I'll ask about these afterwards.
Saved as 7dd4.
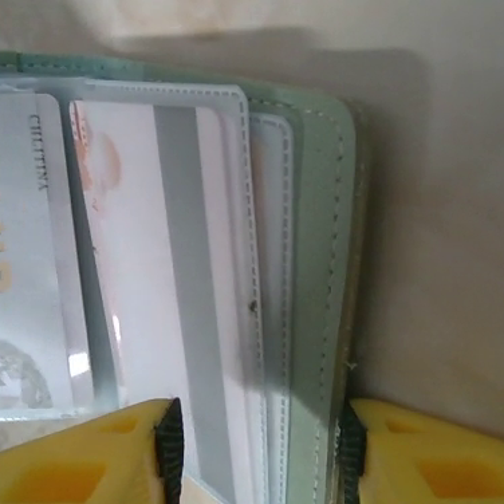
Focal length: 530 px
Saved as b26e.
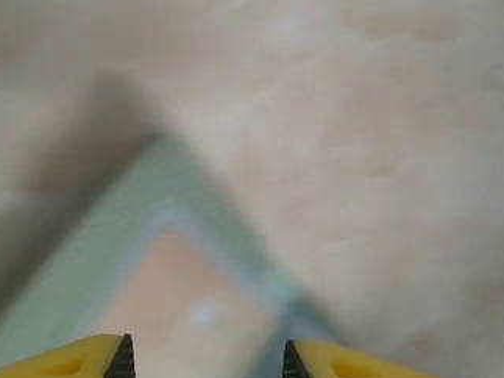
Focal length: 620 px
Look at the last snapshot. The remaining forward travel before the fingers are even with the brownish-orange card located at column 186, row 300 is 2.0 inches.
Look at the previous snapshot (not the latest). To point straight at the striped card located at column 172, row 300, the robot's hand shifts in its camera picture up.
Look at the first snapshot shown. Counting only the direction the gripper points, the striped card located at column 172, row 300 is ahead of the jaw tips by 0.9 inches.
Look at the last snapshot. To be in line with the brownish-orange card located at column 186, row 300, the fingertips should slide 0.2 inches left.
